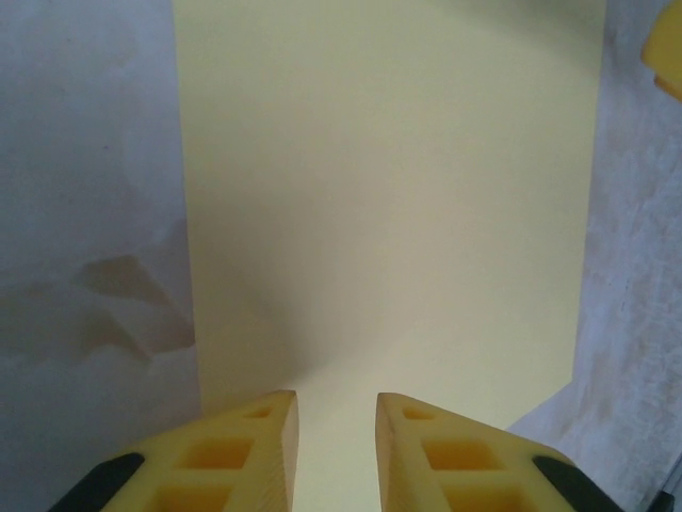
### Am I right that point (319, 67) is closer to the camera than point (523, 406), or not?
Yes

### Am I right that the sheet at (389, 192) is closer to the camera than point (91, 224), or not?
No

### Am I right that point (180, 424) is closer to the camera than point (357, 267), or not?
Yes

